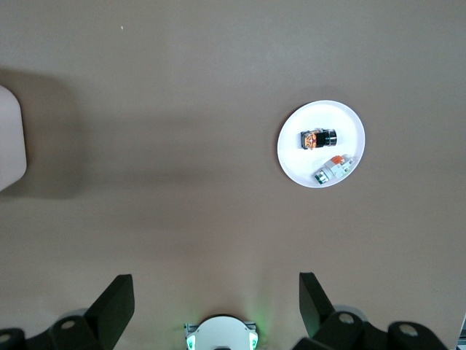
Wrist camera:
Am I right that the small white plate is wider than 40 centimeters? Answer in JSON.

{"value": false}

